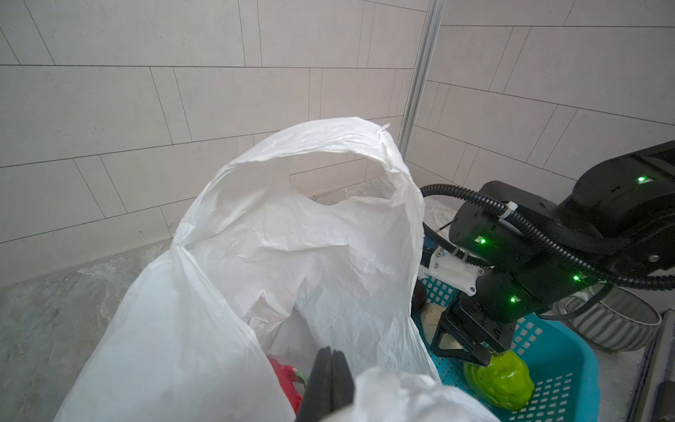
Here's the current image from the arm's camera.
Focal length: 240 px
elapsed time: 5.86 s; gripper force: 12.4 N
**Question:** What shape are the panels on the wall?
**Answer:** The wall panels are rectangular.

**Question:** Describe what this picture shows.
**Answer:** An open white plastic bag stands in front of the camera with something red inside, while a black robot arm with green lights reaches over a teal basket holding a bright green item, against tiled walls.

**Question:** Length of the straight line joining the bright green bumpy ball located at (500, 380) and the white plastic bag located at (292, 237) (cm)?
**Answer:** 32.8

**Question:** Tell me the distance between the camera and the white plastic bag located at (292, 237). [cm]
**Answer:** 25.1

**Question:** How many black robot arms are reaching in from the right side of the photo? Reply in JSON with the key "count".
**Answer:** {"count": 1}

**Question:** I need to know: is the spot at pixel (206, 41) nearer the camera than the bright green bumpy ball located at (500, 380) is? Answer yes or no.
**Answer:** no

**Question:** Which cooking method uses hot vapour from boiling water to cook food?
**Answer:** Steaming

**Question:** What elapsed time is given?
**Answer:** The elapsed time given is 5.86 s.

